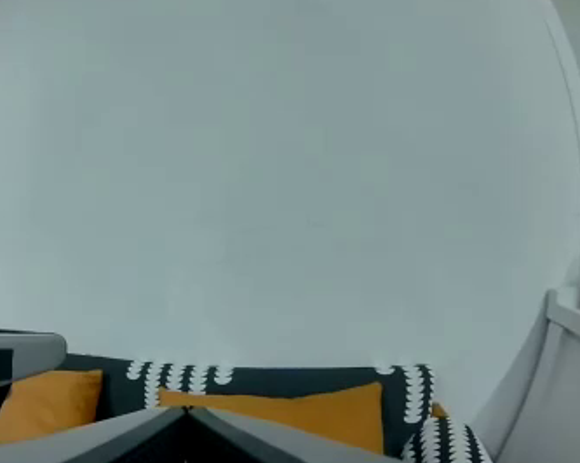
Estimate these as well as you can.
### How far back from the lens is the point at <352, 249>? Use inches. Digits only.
23.7

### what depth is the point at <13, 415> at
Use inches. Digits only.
13.0

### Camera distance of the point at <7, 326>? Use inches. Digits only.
22.9

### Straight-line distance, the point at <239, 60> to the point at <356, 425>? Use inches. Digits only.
32.5

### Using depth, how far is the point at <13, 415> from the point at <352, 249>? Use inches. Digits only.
39.5

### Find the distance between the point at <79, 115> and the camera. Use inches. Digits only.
22.3

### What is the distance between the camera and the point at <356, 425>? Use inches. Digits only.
18.7

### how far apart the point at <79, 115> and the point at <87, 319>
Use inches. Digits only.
23.9

